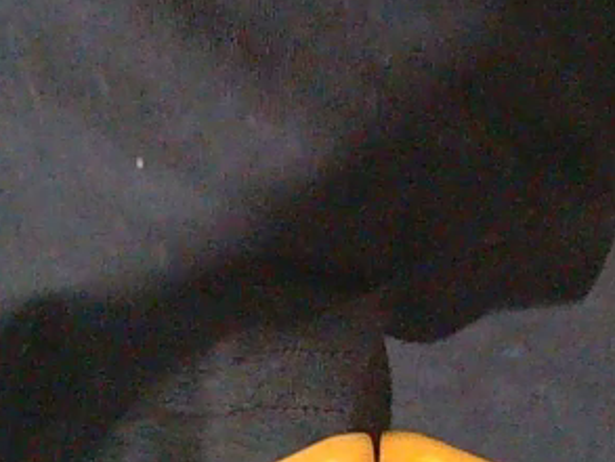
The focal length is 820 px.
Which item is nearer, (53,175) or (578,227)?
(578,227)

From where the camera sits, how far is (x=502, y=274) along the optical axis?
14.8 centimetres

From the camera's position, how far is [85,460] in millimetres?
213

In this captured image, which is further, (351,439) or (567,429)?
(567,429)

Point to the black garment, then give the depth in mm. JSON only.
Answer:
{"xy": [213, 38], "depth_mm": 150}

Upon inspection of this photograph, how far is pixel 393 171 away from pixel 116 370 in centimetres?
8.9

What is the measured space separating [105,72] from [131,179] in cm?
2.2

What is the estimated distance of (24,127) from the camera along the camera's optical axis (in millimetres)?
177

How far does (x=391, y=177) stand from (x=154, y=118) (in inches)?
1.89

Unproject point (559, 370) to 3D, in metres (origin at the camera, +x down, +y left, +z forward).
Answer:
(0.026, -0.047, 0.151)

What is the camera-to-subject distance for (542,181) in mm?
138

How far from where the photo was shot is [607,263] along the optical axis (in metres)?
0.140

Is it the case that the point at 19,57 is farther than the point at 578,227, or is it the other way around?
the point at 19,57

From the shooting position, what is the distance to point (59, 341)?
200 millimetres

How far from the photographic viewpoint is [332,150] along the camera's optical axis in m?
0.148

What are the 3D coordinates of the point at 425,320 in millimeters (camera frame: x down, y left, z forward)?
(17, -23, 159)

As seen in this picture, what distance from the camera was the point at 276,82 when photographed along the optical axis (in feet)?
0.484
